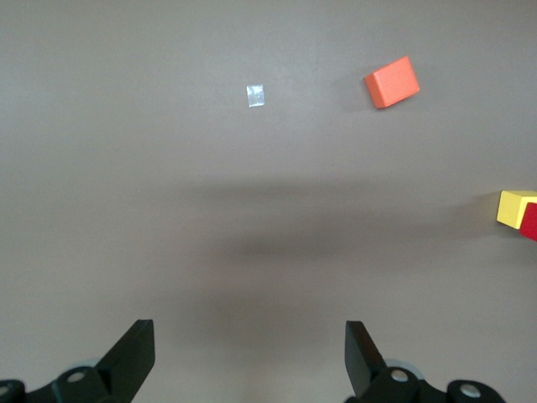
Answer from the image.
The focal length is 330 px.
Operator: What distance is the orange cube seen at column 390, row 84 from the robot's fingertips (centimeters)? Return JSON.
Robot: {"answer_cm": 38.6}
